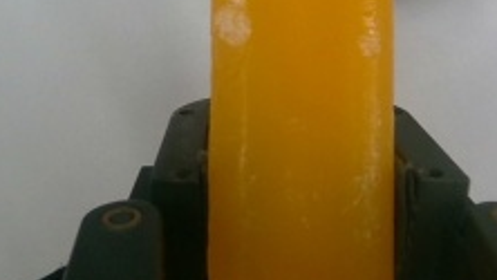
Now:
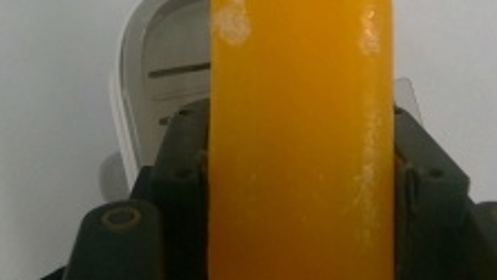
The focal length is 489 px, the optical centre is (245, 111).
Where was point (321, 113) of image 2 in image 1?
moved
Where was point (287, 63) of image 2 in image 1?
moved
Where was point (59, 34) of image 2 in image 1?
out of view
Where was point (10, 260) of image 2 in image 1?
[168, 21]
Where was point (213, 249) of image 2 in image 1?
moved
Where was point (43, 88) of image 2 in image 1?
out of view
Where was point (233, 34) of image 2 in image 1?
moved
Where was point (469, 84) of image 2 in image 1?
out of view
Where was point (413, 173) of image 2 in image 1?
on the gripper
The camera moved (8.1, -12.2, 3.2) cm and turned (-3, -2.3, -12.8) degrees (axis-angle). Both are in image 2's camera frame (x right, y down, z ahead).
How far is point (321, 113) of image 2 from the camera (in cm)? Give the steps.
In image 1: it moved, so can't triangulate
Estimated depth ≈ 7.8 cm
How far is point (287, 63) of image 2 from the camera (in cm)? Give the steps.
In image 1: it moved, so can't triangulate
Estimated depth ≈ 7.9 cm
